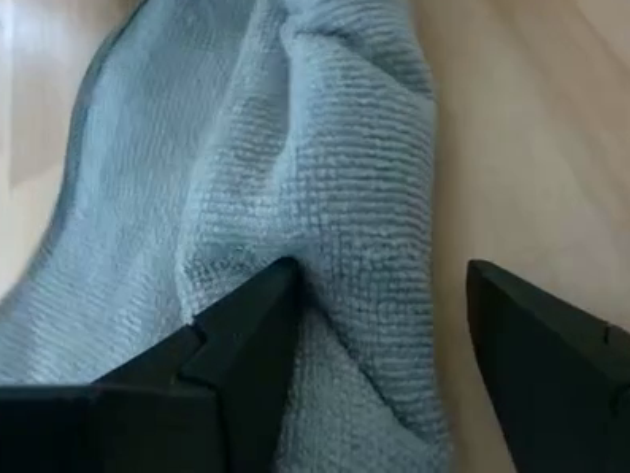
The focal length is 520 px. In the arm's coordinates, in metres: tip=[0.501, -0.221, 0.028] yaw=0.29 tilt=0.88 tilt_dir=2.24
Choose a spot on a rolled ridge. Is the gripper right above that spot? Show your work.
Rolled ridge: at (356, 140)
Spot straight below the gripper: (383, 281)
Gap right in the image ≈ 0.001 m
Gap up in the image ≈ 0.027 m
Image right, in the arm's axes = (cos(yaw), sin(yaw)) = (cos(0.29), sin(0.29)) = (0.958, 0.286)
Image up, in the arm's axes = (-sin(yaw), cos(yaw)) = (-0.286, 0.958)
Move = gap right · image right + gap up · image up = 0.001 · (0.958, 0.286) + 0.027 · (-0.286, 0.958) = (-0.007, 0.026) m
New position = tip + move = (0.501, -0.221) + (-0.007, 0.026) = (0.494, -0.195) m
Distance to move = √((-0.007)² + 0.026²) = 0.027 m
Lined up (within 0.02 m)? 0.027 ≥ 0.02, so no
